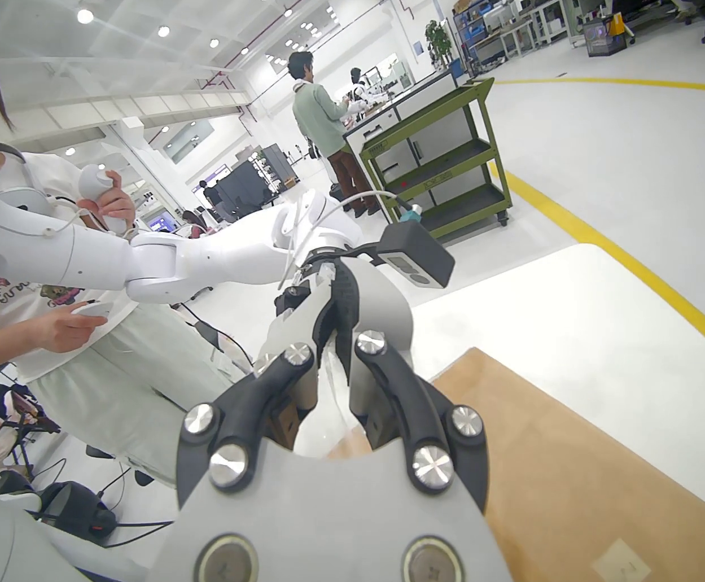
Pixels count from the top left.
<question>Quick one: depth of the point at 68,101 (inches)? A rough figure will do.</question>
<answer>It's 126 inches away.</answer>
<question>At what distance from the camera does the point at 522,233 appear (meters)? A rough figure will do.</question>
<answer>The camera is 1.40 meters from the point at 522,233.</answer>
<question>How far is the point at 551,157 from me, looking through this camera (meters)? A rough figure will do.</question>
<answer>I'd estimate 1.74 meters.</answer>
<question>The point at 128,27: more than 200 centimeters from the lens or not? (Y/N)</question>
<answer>Y.</answer>
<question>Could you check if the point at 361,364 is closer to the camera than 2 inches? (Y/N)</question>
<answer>N.</answer>
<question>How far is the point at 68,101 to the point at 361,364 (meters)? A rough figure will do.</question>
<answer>Looks like 5.81 meters.</answer>
